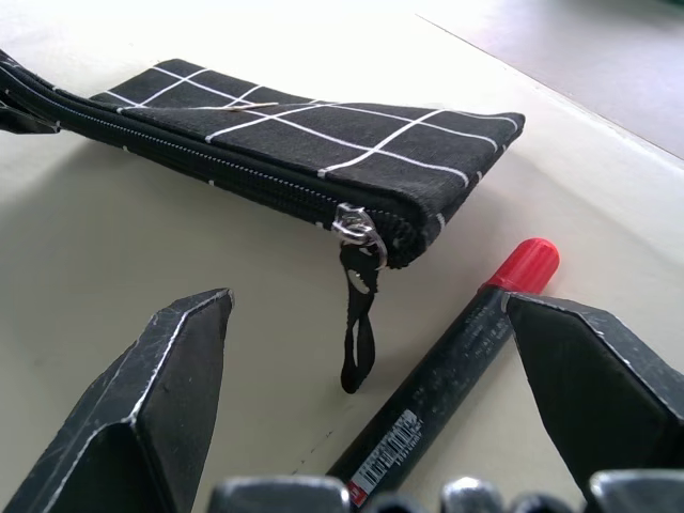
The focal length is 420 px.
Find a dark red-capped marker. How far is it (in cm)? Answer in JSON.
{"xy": [449, 370], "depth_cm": 13.5}
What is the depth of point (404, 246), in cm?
10.1
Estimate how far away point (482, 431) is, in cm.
13.6
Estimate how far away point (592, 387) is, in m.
0.070
